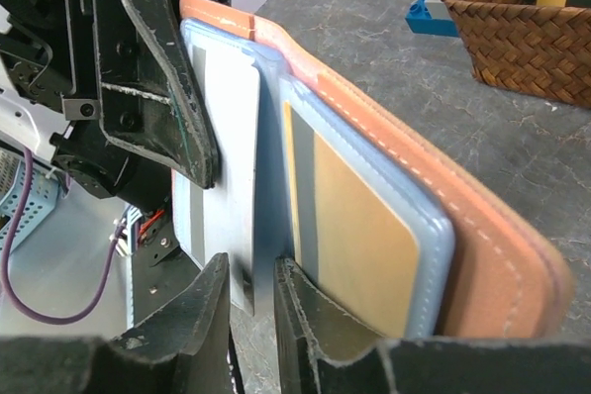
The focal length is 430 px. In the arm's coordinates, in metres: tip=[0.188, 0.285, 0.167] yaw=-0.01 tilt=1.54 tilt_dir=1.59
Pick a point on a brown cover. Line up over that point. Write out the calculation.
Brown cover: at (510, 282)
Where the gripper would land: (251, 260)
Offset right in the image: about 0.076 m
Offset up in the image: about -0.044 m
Image right, in the arm's axes = (cos(yaw), sin(yaw)) = (cos(-0.01), sin(-0.01)) = (1.000, -0.010)
Image up, in the arm's axes = (-sin(yaw), cos(yaw)) = (0.010, 1.000)
Move = offset right * image right + offset up * image up = 0.076 * (1.000, -0.010) + (-0.044) * (0.010, 1.000) = (0.076, -0.045) m
New position = tip + move = (0.188, 0.285) + (0.076, -0.045) = (0.264, 0.240) m
Distance to move = sqrt(0.076^2 + (-0.045)^2) = 0.088 m
Lined up before the move (within 0.02 m)? 0.088 >= 0.02, so no
